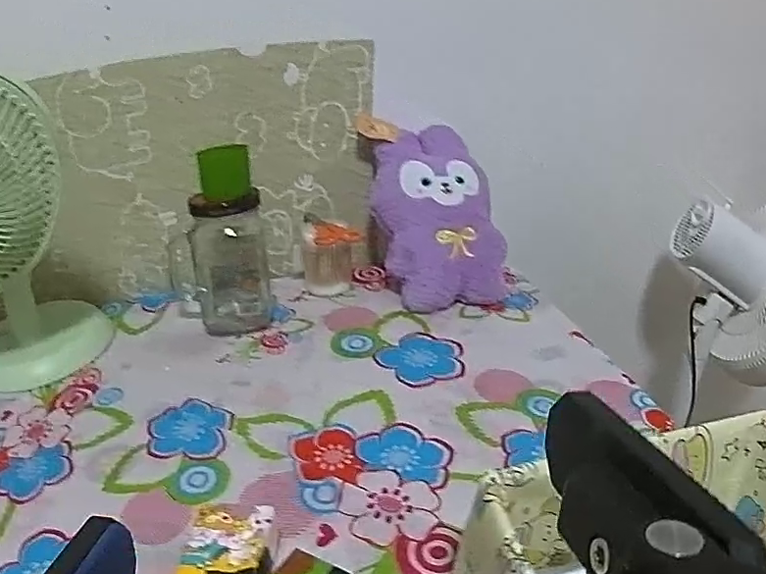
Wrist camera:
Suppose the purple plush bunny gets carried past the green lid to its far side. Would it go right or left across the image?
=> Left
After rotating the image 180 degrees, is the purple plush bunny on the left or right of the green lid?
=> Left
